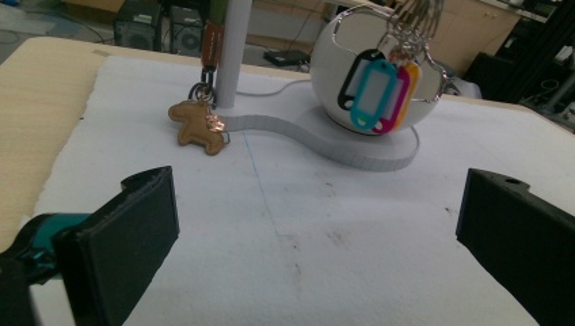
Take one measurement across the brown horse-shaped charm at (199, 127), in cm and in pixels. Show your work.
Physical size: about 3.7 cm
Edge pixels: (178, 135), (219, 120)
Size in the image = sqrt((219 - 178)^2 + (135 - 120)^2) = 44 px
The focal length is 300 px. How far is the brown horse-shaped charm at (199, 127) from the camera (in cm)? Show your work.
Depth = focal length * physical size / size in the image = 300 * 3.7 / 44 = 25.2 cm
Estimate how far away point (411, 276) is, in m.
0.197
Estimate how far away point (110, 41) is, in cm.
188.4
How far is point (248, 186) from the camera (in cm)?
22.4
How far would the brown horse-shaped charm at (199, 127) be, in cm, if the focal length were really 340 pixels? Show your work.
Depth = focal length * physical size / size in the image = 340 * 3.7 / 44 = 28.6 cm
